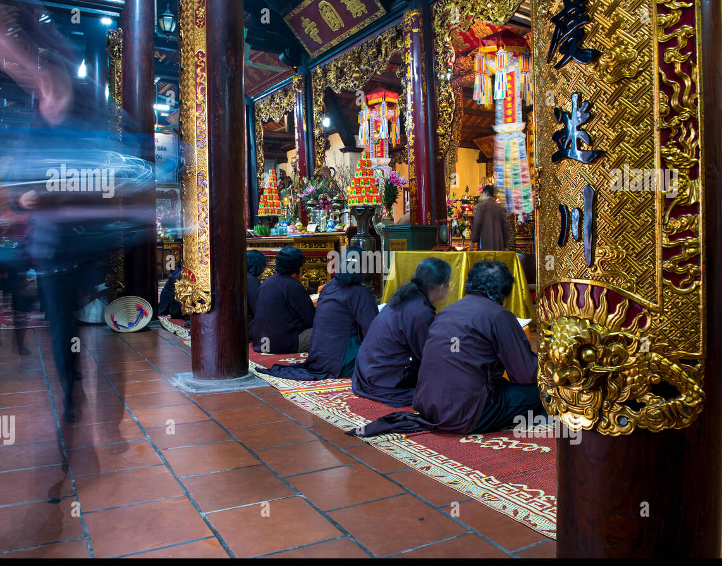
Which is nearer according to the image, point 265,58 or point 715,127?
point 715,127

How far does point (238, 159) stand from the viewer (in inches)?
169

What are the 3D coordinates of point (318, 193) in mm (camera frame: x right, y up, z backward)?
(-650, 1377, -9259)

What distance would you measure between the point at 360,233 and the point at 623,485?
6.30 meters

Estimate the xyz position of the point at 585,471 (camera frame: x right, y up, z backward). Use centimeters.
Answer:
(46, -39, -122)

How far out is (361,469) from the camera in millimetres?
2641

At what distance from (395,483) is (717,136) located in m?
1.81

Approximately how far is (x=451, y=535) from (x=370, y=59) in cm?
828

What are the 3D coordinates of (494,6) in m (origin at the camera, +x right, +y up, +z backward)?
(1.51, 3.13, -6.82)

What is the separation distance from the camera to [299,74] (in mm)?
10939

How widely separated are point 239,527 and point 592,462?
1351 millimetres

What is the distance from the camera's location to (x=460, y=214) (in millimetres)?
10662

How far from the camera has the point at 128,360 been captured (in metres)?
5.33

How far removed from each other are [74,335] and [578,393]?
7.73ft

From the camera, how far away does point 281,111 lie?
1191 cm

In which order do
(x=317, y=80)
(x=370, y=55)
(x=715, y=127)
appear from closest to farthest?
(x=715, y=127) < (x=370, y=55) < (x=317, y=80)

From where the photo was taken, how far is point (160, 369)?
495cm

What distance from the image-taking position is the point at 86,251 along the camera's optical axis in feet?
8.56

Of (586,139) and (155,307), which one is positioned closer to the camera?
(586,139)

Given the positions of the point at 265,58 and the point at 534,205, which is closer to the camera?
the point at 534,205

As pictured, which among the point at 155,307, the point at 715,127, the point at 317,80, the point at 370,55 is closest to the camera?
the point at 715,127

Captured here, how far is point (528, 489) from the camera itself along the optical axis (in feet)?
7.84

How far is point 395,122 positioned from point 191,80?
26.4 feet
